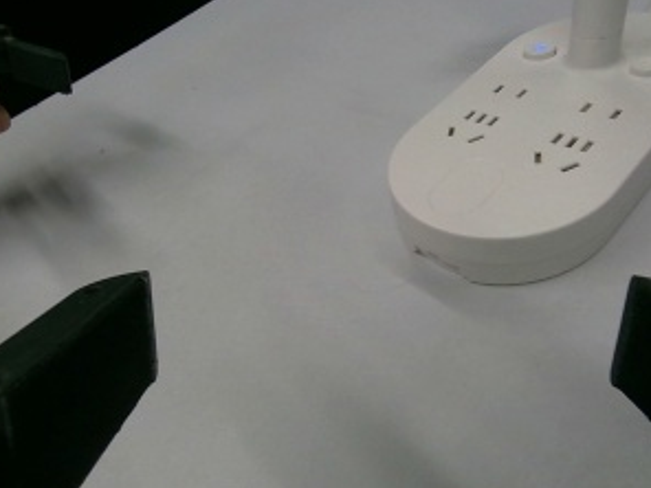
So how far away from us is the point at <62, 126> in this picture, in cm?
45.3cm

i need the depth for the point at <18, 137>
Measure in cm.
46.4cm

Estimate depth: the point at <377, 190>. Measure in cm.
25.9cm

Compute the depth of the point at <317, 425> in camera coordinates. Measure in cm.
18.0cm

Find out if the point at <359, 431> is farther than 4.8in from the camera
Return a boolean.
true

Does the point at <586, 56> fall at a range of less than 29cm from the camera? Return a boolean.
true

